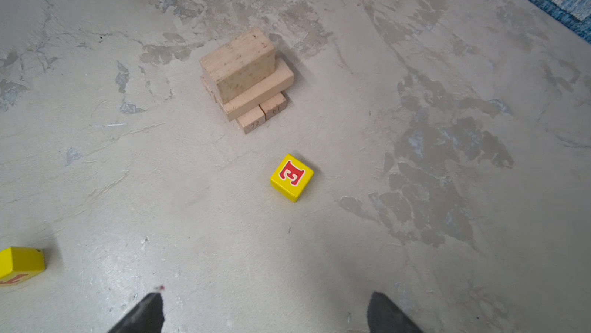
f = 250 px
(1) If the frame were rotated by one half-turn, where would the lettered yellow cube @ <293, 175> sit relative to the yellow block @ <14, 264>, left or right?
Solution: Left
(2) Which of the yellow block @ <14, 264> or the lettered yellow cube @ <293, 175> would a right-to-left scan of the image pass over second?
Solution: The yellow block
